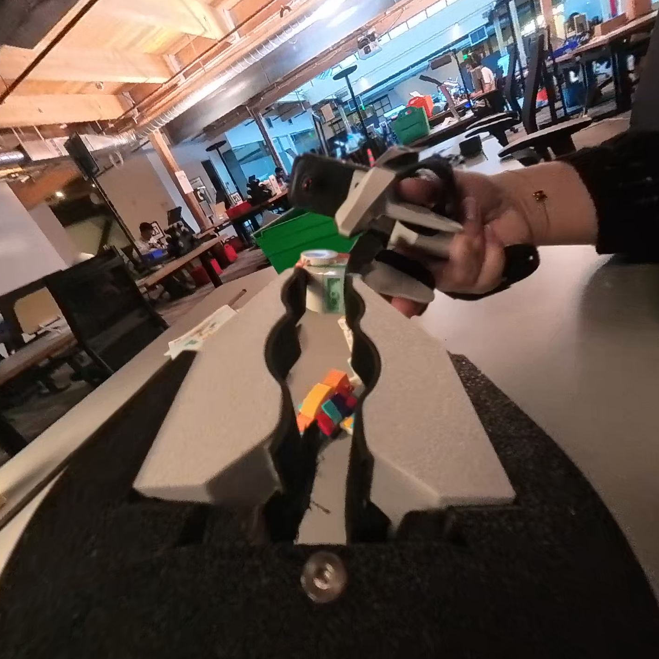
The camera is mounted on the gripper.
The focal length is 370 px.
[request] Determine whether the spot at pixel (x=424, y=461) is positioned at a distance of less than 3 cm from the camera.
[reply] No
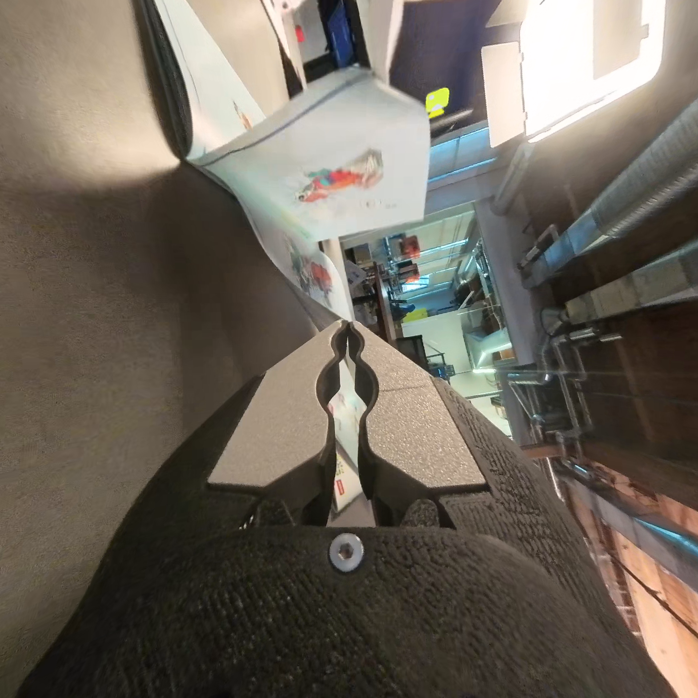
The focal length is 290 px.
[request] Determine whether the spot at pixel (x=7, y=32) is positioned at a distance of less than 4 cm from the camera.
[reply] No
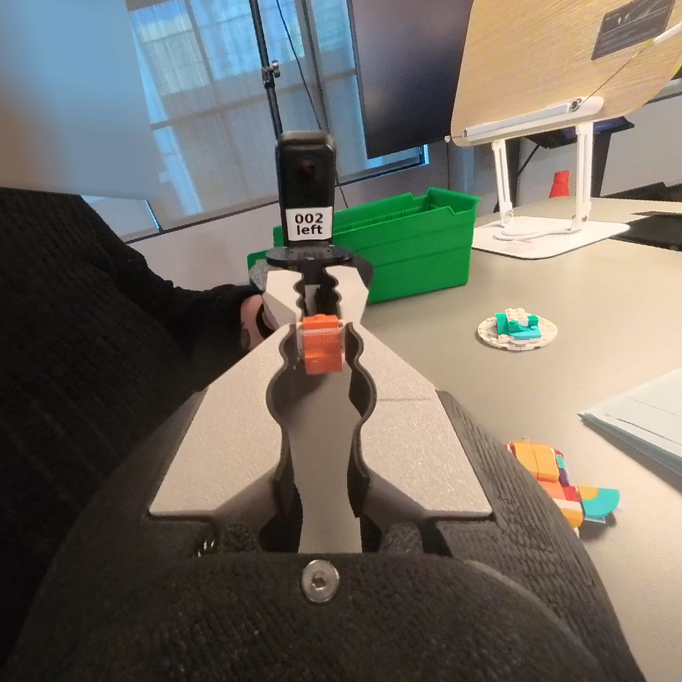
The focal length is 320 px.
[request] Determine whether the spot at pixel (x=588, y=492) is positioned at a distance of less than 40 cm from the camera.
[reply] Yes
